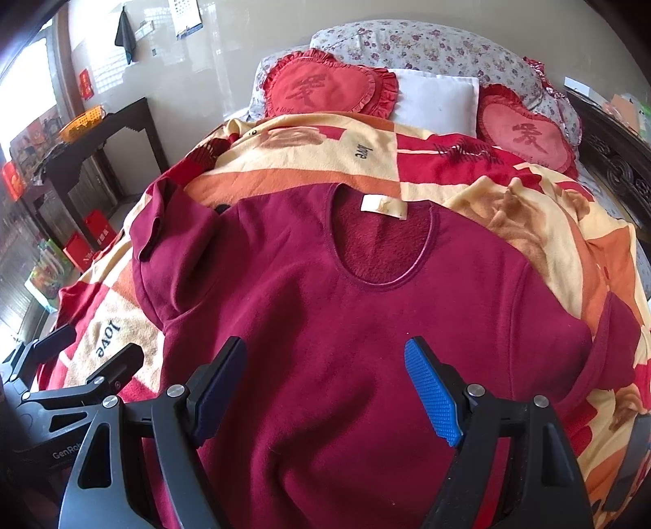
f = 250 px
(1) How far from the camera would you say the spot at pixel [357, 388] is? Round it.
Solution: 0.18 m
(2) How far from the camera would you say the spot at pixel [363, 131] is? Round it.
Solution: 0.40 m
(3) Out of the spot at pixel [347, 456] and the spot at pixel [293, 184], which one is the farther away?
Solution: the spot at pixel [293, 184]
